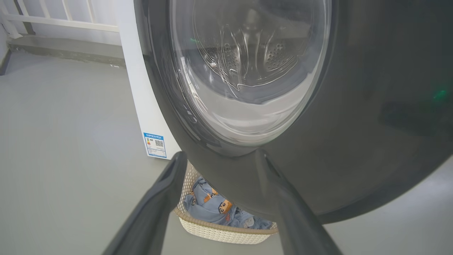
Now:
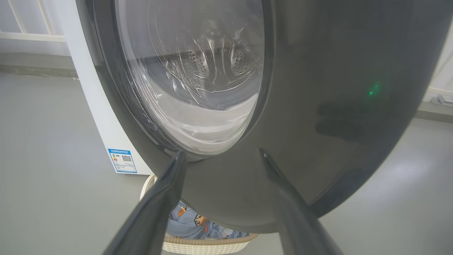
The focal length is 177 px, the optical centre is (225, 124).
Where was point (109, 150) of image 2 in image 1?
[144, 134]
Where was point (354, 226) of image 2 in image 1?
[376, 236]
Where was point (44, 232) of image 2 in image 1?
[83, 202]
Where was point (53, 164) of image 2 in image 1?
[93, 142]
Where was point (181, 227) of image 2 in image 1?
[206, 212]
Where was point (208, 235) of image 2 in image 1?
[229, 224]
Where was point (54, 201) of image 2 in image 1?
[92, 175]
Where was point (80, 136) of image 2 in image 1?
[116, 119]
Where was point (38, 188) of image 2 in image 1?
[79, 163]
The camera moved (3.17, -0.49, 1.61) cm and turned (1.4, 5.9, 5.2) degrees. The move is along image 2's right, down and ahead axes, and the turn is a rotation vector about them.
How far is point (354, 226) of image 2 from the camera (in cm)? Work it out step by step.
Same point in image 1: (376, 236)
Lens distortion: too large to triangulate
Estimated depth ≈ 54.4 cm
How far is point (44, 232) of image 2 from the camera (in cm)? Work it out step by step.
Same point in image 1: (83, 202)
Lens distortion: too large to triangulate
Estimated depth ≈ 42.2 cm
